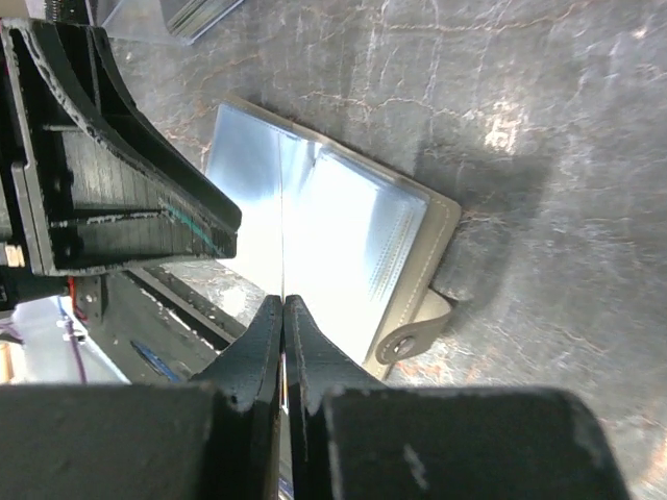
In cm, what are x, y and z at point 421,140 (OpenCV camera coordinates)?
(3.8, -4.8, 20.0)

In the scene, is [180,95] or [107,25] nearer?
[180,95]

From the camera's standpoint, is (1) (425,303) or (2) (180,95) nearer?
(1) (425,303)

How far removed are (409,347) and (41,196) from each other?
169 millimetres

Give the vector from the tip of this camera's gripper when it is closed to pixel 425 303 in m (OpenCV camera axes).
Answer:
(0.058, 0.007, 0.065)

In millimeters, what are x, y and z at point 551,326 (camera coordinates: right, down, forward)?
(83, 29, 180)

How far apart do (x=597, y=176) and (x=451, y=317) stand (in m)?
0.08

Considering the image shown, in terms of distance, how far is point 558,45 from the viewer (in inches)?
6.37

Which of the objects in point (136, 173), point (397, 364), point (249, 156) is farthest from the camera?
point (249, 156)

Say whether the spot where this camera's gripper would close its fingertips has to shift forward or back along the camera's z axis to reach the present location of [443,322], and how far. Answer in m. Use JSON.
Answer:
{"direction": "forward", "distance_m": 0.058}

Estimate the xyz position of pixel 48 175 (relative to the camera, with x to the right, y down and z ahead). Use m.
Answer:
(-0.115, -0.030, 0.170)

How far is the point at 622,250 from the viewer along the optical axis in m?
0.16

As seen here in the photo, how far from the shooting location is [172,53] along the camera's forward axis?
30.6 centimetres

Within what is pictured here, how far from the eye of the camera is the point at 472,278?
19.6 cm

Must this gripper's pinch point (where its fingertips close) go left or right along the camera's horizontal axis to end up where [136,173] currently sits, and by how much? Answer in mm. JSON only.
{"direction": "left", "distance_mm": 67}

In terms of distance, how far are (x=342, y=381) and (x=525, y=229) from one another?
0.419 feet

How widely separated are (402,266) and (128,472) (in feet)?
0.61

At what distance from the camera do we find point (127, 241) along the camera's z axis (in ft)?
0.64

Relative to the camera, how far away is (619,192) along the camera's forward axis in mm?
158

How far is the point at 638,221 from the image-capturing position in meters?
0.16

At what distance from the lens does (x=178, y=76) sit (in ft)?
1.00

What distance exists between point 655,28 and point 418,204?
0.308 ft

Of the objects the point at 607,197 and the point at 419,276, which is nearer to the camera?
the point at 607,197

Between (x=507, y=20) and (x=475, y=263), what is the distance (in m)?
0.09

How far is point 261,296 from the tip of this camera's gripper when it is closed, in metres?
0.14

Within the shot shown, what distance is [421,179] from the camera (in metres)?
0.20

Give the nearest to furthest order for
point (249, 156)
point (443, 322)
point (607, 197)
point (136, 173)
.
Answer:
1. point (607, 197)
2. point (136, 173)
3. point (443, 322)
4. point (249, 156)
